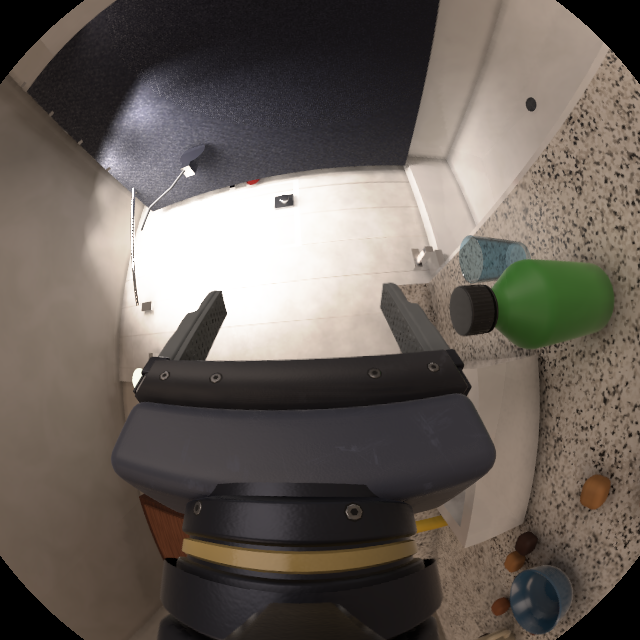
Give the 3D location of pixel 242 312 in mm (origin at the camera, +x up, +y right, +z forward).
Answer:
(41, -426, 1269)

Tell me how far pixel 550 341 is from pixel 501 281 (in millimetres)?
60

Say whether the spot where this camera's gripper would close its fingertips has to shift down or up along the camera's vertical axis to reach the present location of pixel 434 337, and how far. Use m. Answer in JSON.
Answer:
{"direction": "down", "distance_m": 0.023}

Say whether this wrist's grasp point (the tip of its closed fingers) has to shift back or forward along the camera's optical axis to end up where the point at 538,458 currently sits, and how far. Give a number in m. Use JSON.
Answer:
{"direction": "forward", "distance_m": 0.024}

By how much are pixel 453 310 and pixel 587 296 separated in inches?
4.77

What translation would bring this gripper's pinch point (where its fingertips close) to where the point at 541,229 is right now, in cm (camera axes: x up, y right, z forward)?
(9.5, 28.1, 2.4)

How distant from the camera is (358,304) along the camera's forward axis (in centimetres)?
122.0

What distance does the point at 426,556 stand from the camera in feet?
1.446

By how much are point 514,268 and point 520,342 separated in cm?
5.4

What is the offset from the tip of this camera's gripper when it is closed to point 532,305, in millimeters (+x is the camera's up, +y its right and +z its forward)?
(-6, 151, -50)

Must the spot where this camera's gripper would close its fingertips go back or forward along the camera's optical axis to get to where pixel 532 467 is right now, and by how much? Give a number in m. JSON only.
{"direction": "forward", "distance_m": 0.023}

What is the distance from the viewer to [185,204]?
1489 millimetres

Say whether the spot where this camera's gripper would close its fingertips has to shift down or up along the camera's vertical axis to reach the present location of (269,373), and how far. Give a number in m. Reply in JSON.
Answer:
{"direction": "down", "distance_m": 0.032}

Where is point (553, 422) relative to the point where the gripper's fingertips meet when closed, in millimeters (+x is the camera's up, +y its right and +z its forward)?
(-142, 302, 12)

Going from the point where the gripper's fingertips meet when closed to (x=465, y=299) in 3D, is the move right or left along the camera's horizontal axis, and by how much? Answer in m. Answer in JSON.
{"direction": "right", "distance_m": 0.104}

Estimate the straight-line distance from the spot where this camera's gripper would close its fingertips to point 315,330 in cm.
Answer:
105.4

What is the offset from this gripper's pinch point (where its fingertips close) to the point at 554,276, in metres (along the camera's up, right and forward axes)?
(0.015, 0.173, -0.057)

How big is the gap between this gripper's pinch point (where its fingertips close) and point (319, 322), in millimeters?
1058

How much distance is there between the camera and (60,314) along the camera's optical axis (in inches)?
31.96

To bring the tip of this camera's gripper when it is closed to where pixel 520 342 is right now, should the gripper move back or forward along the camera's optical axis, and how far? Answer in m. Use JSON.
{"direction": "back", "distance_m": 0.031}
